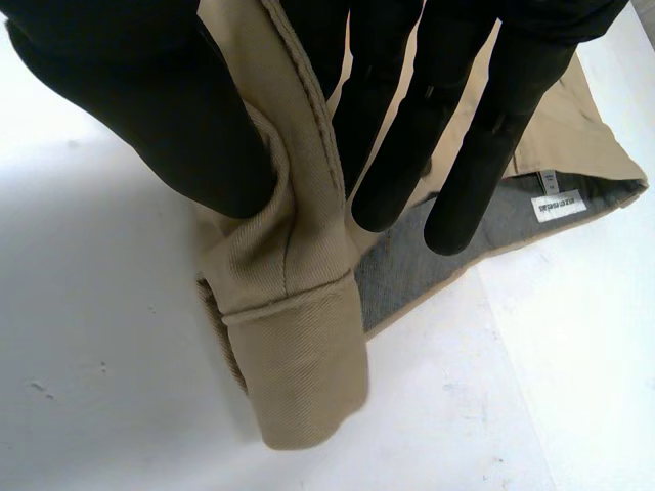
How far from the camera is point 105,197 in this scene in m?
0.148

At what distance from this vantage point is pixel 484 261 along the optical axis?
0.753ft

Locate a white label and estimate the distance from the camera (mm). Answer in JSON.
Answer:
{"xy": [562, 205], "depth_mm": 274}

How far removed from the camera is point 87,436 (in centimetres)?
12.7

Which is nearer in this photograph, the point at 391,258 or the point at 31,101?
the point at 31,101

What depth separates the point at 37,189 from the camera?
5.49 inches

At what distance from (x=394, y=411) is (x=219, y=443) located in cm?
7.5

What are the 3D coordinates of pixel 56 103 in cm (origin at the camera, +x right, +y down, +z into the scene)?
(-10.1, -5.2, 15.1)

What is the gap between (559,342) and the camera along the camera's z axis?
0.244 m

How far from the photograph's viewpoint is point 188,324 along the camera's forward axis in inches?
5.86

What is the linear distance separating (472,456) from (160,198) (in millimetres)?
180

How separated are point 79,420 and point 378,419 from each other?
0.111 meters

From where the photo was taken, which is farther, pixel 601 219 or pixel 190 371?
pixel 601 219

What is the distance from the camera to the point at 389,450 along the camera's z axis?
168 millimetres

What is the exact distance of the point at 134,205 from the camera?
0.498 ft

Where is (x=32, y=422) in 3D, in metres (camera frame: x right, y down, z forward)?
(-0.089, 0.055, 0.122)

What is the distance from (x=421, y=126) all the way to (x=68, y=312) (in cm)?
13.1

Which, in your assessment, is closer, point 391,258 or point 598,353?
point 391,258
